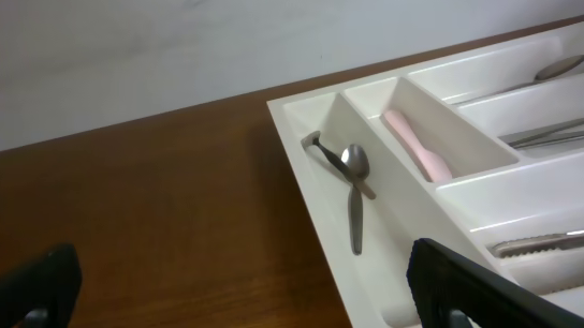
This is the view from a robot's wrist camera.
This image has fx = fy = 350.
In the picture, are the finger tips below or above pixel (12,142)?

below

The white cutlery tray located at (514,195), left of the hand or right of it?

right

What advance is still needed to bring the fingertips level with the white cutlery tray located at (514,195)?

around 6.0 in

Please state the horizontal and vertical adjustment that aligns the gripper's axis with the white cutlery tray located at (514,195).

right 8.3 in; down 3.5 in

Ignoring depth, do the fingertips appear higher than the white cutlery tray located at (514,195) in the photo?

no

